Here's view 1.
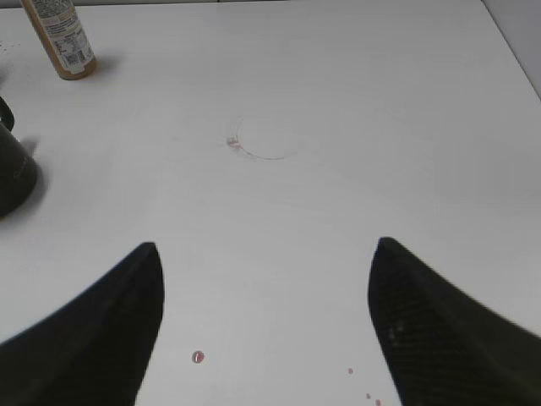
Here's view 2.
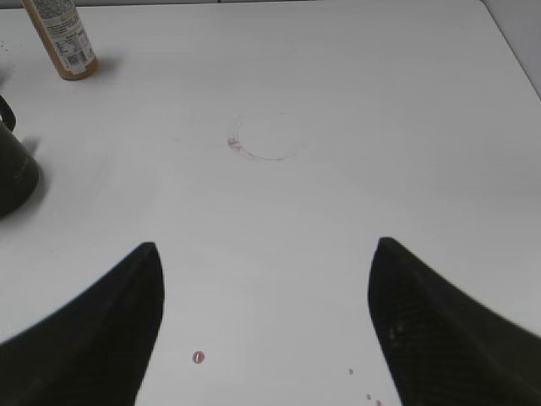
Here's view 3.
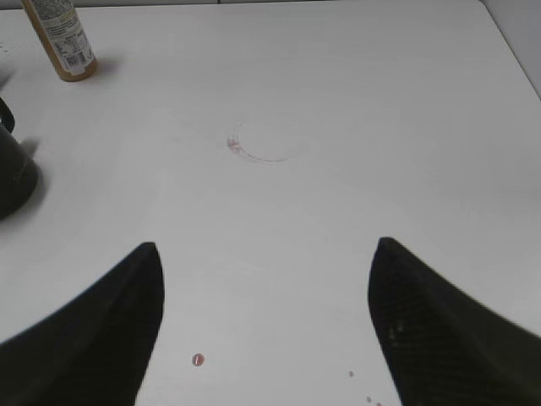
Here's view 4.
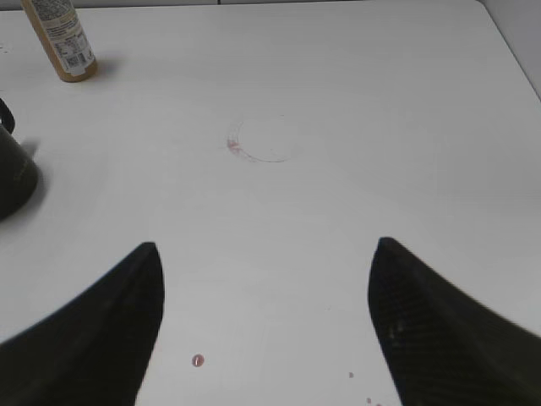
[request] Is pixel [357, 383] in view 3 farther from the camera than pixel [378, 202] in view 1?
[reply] no
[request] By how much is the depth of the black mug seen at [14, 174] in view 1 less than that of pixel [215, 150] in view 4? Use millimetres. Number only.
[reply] 62
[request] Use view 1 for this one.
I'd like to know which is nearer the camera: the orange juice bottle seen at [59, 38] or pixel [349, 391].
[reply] pixel [349, 391]
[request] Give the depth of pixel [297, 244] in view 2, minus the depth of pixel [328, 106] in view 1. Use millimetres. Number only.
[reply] -110
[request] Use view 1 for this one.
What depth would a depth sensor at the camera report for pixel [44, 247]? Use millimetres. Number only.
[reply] 375
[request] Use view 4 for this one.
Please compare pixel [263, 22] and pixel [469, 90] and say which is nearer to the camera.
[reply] pixel [469, 90]
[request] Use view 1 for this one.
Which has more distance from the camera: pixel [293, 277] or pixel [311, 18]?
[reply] pixel [311, 18]
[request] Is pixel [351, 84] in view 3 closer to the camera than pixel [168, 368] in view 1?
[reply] no
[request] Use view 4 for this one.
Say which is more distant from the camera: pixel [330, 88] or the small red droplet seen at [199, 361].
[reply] pixel [330, 88]
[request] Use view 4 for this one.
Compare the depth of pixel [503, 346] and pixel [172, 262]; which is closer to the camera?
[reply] pixel [503, 346]
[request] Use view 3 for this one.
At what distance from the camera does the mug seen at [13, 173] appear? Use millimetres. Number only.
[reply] 378
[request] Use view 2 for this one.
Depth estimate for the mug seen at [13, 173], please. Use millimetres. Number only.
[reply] 379
